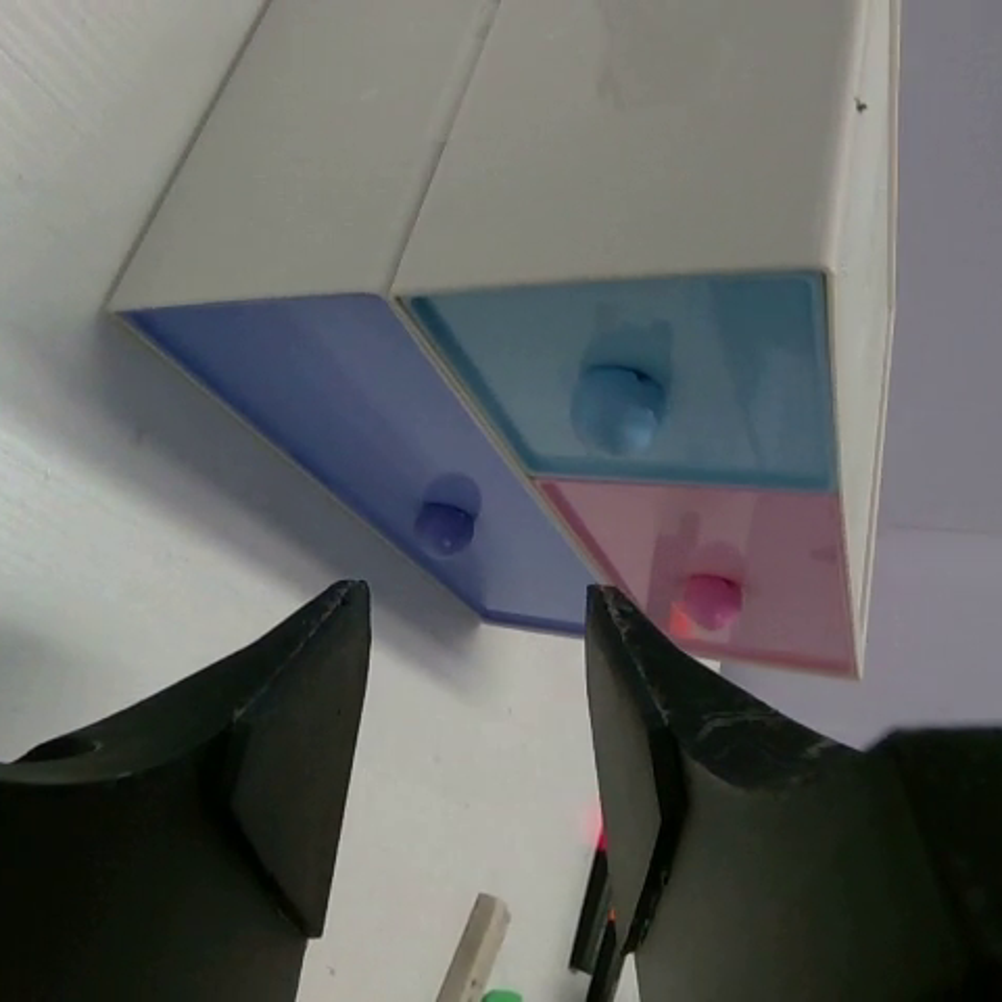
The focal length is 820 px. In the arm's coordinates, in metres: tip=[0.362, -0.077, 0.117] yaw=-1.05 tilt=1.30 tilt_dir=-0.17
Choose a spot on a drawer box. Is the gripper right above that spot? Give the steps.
Drawer box: at (646, 147)
Going straight down, the gripper lands at: (77, 570)
Error right in the image ~ 0.012 m
Error up in the image ~ 0.082 m
Image right, in the arm's axes = (cos(yaw), sin(yaw)) = (cos(-1.05), sin(-1.05)) = (0.498, -0.867)
Image up, in the arm's axes = (-sin(yaw), cos(yaw)) = (0.867, 0.498)
Move = error right * image right + error up * image up = 0.012 * (0.498, -0.867) + 0.082 * (0.867, 0.498) = (0.077, 0.030) m
Target = tip + move = (0.362, -0.077) + (0.077, 0.030) = (0.439, -0.047) m
Length of the move = sqrt(0.077**2 + 0.030**2) = 0.083 m
Lined up (within 0.02 m)? 0.083 >= 0.02, so no
